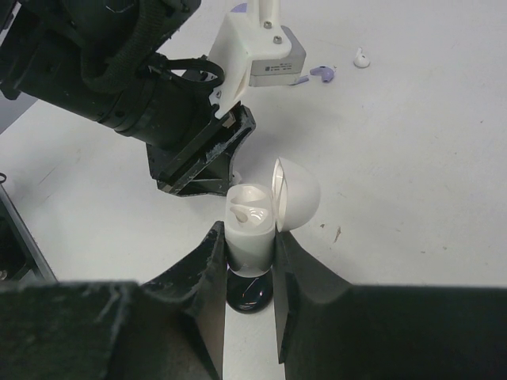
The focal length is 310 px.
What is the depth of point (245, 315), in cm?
27.5
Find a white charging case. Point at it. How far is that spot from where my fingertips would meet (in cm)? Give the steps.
Where the fingertips would meet: pixel (251, 228), depth ~ 14.9 cm
White charging case: pixel (252, 247), depth ~ 11.9 cm
Forward = object depth - fingertip depth = 11.9 - 14.9 = -3.0 cm
Right of the fingertips ~ 0.0 cm
Down from the fingertips ~ 0.4 cm
Straight-line distance = sqrt(forward**2 + right**2 + down**2) = sqrt((-3.0)**2 + 0.0**2 + 0.4**2) = 3.0 cm
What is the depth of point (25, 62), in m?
0.163
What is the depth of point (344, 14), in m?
0.418
